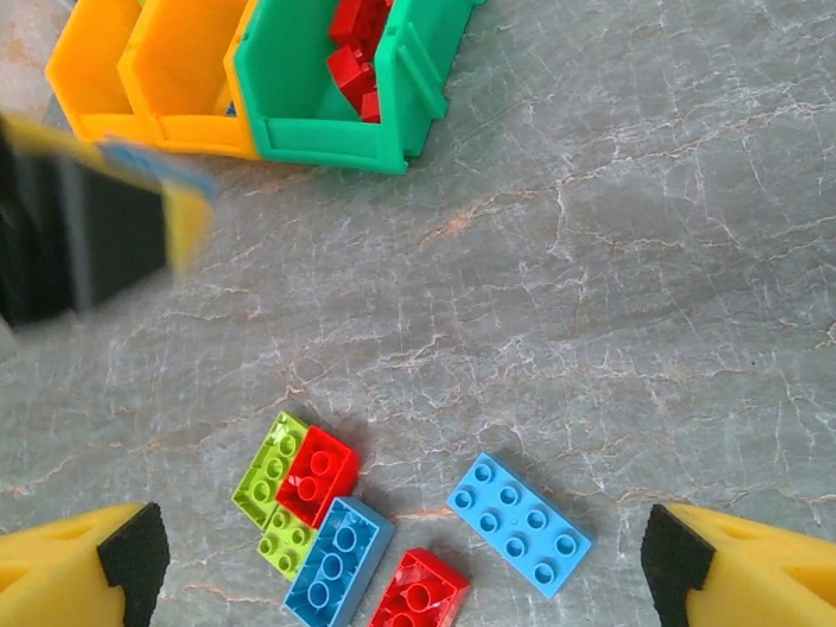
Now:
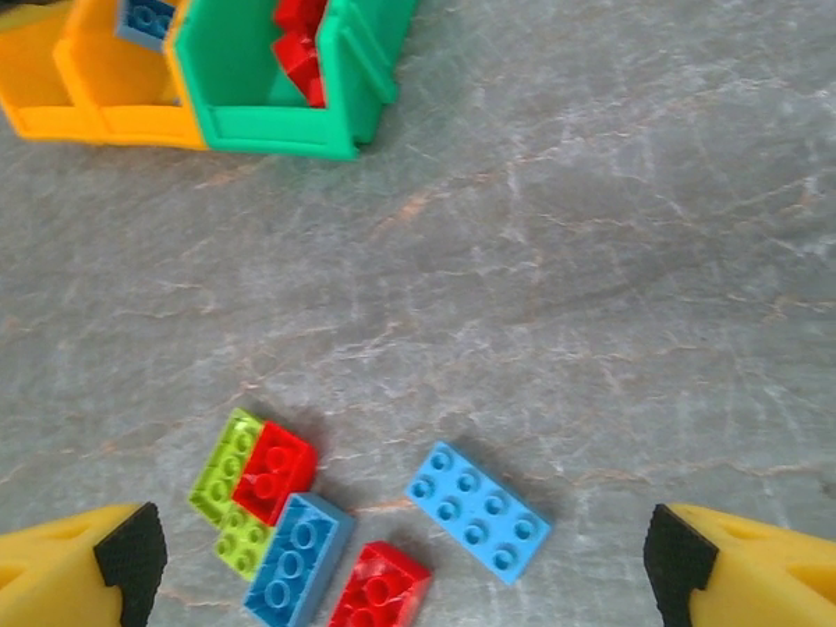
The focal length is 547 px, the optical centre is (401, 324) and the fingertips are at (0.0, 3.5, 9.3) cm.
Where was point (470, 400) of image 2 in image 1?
[513, 414]
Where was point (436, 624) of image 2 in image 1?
out of view
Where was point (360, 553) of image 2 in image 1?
[400, 559]
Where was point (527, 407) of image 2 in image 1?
[570, 423]
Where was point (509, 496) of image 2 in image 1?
[551, 510]
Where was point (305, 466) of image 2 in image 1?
[348, 471]
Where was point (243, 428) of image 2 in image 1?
[287, 431]
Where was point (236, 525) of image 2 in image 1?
[279, 525]
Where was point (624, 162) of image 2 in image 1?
[675, 183]
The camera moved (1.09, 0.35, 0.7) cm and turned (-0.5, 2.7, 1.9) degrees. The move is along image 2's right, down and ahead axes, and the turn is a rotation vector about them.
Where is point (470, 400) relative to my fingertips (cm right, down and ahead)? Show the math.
Same point in image 1: (513, 414)
Lens distortion: small
Without the rotation = (513, 414) rotated by (0.5, -2.7, -1.9) degrees = (489, 405)
Disparity in x = 489 - 470 = 19 px
Pixels from centre = 489 - 401 = 88 px
Depth = (focal length * move right - pixels from centre * move ahead) / disparity = (547 * 1.09 - 88 * 0.7) / 19 = (596.23 - 61.6) / 19 = 534.63 / 19 = 28.1 cm
Right of the camera = (x - centre x) * depth / focal length = (470 - 401) * 28.1 / 547 = 3.5 cm
Down from the camera = (y - centre y) * depth / focal length = (400 - 324) * 28.1 / 547 = 3.9 cm
Offset = (right, down, depth) - fingertips = (3.5, 3.9, 28.1) - (0.0, 3.5, 9.3) = (3.5, 0.4, 18.8) cm
Between the fingers? no
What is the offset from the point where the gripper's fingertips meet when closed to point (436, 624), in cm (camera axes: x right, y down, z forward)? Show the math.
Same point in image 1: out of view, so can't triangulate
Depth: about 26.0 cm
Right of the camera = (x - centre x) * depth / focal length = (436 - 401) * 26.0 / 547 = 1.7 cm
Down from the camera = (y - centre y) * depth / focal length = (624 - 324) * 26.0 / 547 = 14.3 cm
Offset = (right, down, depth) - fingertips = (1.7, 14.3, 26.0) - (0.0, 3.5, 9.3) = (1.7, 10.8, 16.7) cm
Between the fingers? no
